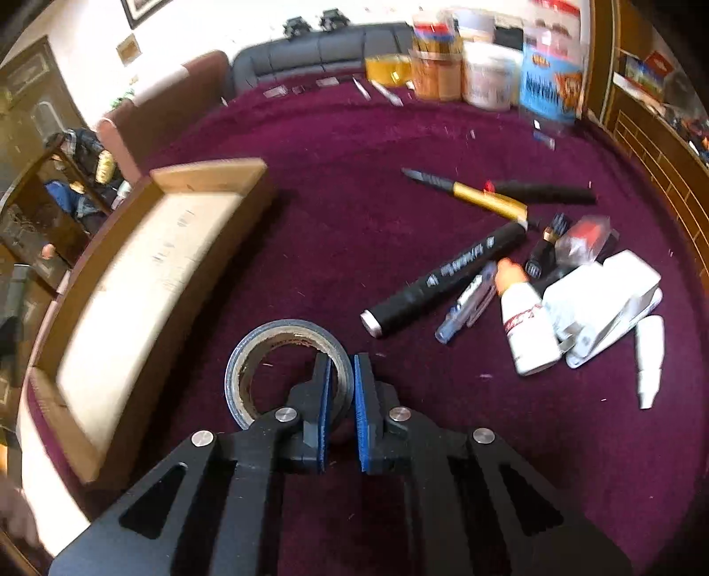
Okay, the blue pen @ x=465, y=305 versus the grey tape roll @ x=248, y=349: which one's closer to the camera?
Closer: the grey tape roll

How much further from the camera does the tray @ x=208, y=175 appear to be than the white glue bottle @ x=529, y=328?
5.1 inches, approximately.

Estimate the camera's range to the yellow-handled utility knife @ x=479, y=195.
7.7 inches, roughly.

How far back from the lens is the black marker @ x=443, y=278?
Roughly 6.2 inches.

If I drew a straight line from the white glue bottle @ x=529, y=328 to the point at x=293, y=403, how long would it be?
Best guess: 4.8 inches.

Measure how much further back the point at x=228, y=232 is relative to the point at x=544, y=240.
Roughly 1.7 inches farther from the camera.

